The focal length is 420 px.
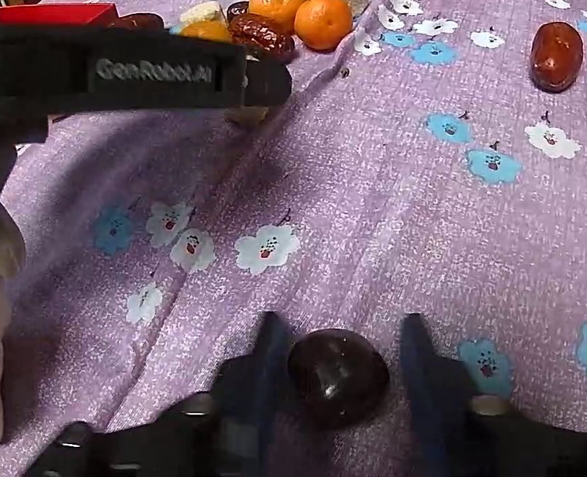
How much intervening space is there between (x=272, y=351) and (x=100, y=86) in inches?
2.99

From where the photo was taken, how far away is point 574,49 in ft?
0.563

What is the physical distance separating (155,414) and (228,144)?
12.2 centimetres

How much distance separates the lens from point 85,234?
0.563 ft

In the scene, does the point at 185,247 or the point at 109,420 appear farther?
the point at 185,247

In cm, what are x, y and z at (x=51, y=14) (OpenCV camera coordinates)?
(-22.4, -19.4, 29.2)

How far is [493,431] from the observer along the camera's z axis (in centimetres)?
6.5

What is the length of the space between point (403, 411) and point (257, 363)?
47mm

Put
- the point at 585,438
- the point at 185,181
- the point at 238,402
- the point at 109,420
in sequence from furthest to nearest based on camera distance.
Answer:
the point at 185,181
the point at 109,420
the point at 238,402
the point at 585,438

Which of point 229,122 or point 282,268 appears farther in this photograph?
point 229,122

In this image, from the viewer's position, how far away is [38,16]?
298mm

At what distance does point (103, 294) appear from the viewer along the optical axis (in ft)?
0.499

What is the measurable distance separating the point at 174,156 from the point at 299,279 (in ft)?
0.299

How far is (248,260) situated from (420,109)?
0.110 metres

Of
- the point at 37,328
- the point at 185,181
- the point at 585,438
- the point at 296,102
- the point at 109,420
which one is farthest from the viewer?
the point at 296,102

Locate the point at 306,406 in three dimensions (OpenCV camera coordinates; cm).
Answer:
(0.3, 4.6, 10.9)

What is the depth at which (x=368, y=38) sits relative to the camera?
22.8cm

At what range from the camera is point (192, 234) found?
0.163m

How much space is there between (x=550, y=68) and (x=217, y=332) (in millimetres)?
199

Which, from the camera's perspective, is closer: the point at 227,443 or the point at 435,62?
the point at 227,443

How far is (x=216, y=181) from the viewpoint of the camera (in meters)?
0.177

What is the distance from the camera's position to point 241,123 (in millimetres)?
195

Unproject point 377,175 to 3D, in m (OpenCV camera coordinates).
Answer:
(0.034, -0.025, 0.167)
